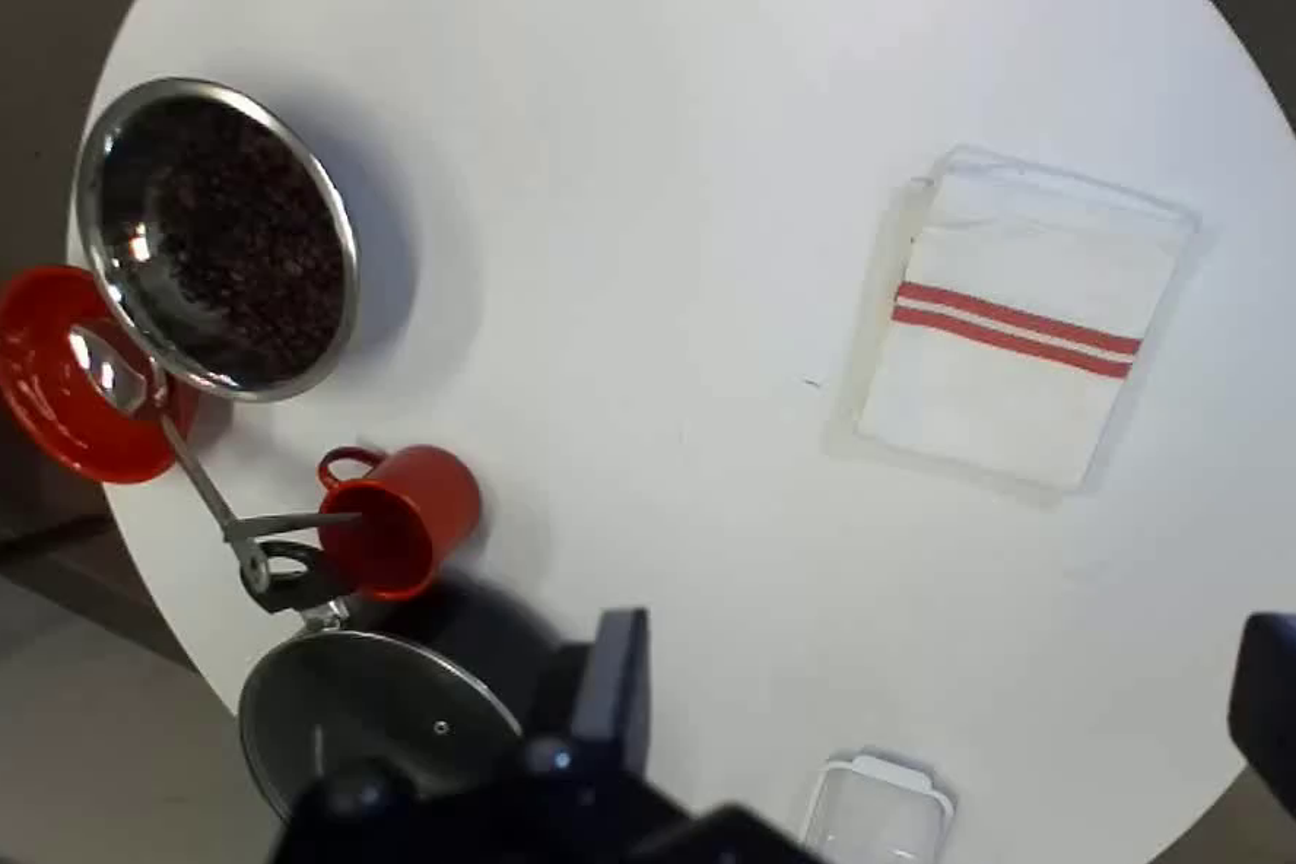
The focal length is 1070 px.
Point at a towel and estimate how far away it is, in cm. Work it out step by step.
Pixel: (1044, 250)
Edge pixels: (977, 468), (1072, 175)
Apparent span = √((1072 − 977)² + (468 − 175)²) = 308 px
Actual span ≈ 18.3 cm
Distance = focal length × actual span ÷ apparent span = 1070 × 18.3 ÷ 308 = 63.6 cm
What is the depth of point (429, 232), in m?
0.71
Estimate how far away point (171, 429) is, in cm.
80.0
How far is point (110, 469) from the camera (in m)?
0.84
